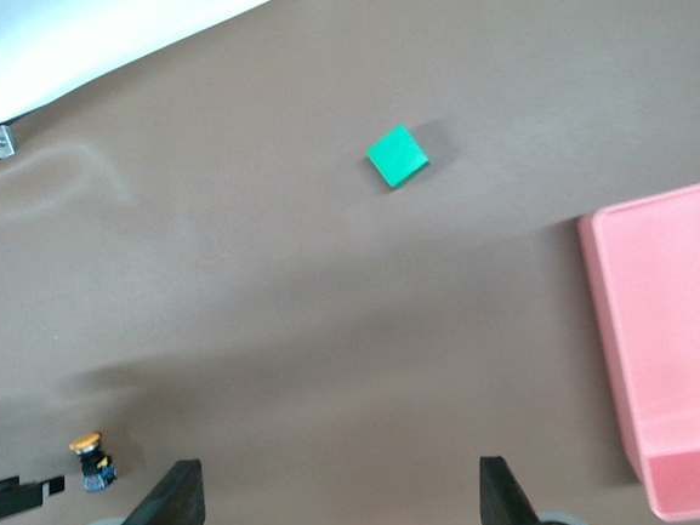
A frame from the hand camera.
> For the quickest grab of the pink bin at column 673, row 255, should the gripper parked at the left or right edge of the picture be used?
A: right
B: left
A
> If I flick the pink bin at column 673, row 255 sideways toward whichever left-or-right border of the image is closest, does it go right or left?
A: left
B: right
B
